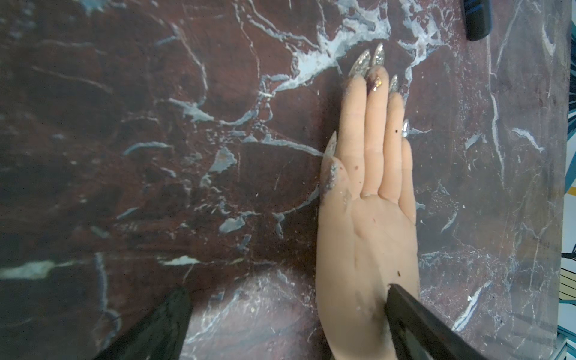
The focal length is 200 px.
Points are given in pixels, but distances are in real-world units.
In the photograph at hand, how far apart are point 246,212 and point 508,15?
380 mm

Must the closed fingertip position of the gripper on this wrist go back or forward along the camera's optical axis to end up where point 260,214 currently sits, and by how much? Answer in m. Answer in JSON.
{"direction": "forward", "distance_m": 0.018}

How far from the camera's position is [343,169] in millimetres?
112

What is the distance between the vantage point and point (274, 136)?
0.116 meters

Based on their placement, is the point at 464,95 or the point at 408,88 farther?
the point at 464,95

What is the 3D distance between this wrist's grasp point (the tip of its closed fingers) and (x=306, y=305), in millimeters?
45

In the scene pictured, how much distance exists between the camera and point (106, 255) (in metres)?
0.084

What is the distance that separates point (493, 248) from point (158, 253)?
359mm

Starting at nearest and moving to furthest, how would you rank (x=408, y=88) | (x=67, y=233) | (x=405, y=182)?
(x=67, y=233)
(x=405, y=182)
(x=408, y=88)

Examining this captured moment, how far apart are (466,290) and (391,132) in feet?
0.707

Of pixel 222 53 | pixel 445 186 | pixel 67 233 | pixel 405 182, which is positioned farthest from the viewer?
pixel 445 186

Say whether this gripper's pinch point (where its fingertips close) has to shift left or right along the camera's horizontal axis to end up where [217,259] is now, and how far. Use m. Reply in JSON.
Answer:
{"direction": "left", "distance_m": 0.036}

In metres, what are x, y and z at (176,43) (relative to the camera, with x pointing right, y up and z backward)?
(-0.051, 0.059, -0.093)

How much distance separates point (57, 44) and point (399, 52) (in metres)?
0.201

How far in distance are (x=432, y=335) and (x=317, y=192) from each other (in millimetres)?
81

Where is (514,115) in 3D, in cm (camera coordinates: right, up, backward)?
(30.1, 8.0, -26.5)

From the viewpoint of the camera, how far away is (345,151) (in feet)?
0.383

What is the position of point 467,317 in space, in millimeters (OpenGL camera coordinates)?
(205, -146, -227)

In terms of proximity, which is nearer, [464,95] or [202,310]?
[202,310]

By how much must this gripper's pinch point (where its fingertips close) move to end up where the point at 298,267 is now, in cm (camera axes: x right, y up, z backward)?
(0.8, -0.1, -3.1)

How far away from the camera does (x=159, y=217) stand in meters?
0.092

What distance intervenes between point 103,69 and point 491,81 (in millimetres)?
351

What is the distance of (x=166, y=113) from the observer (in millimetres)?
92

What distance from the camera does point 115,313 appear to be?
0.086 meters

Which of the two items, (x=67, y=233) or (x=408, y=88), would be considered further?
(x=408, y=88)

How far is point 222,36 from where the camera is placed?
0.332ft

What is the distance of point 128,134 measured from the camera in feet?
0.282
